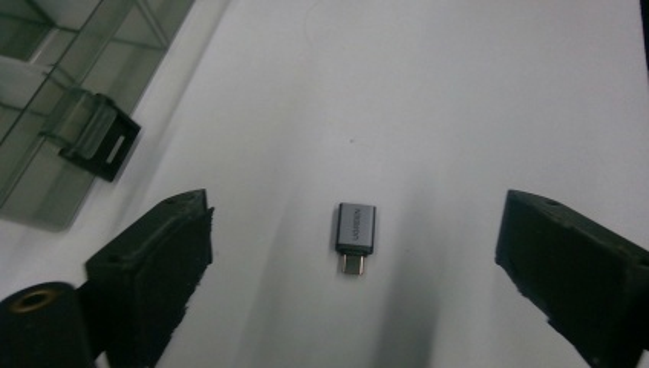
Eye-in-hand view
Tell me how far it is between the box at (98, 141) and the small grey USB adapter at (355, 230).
about 4.0 in
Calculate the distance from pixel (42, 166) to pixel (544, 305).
about 6.1 in
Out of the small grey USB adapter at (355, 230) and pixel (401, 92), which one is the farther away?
pixel (401, 92)
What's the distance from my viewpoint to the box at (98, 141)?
about 4.8 in
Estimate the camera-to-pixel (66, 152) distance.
about 4.5 in
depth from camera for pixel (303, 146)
about 5.8 in
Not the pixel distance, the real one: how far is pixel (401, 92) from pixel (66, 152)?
about 5.4 in
